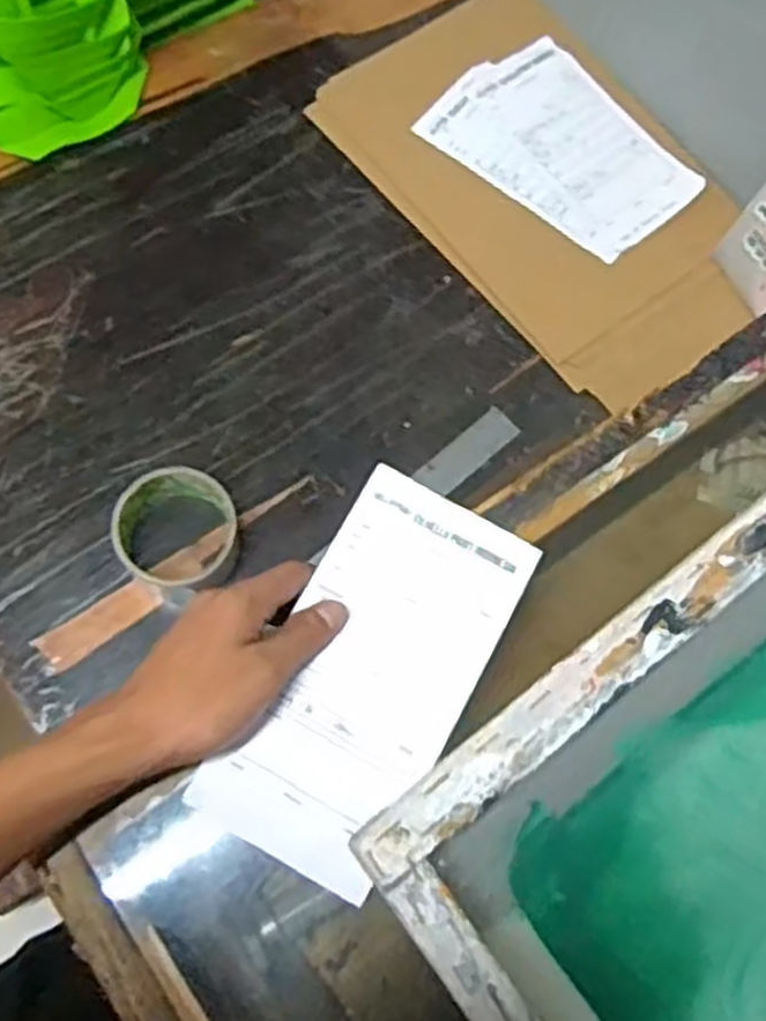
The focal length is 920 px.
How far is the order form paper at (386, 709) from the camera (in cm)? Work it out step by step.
Edges: (461, 506), (270, 855)
Physical size ≈ 21.5 cm
Size in the image = sqrt((461 - 270)^2 + (855 - 506)^2) = 398 px
Distance from the camera = focal length * physical size / size in the image = 920 * 21.5 / 398 = 49.7 cm
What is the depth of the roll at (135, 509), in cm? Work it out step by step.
Edges: (166, 467), (166, 596)
Physical size ≈ 9.3 cm
Size in the image = 596 - 467 = 129 px
Distance from the camera = focal length * physical size / size in the image = 920 * 9.3 / 129 = 66.3 cm
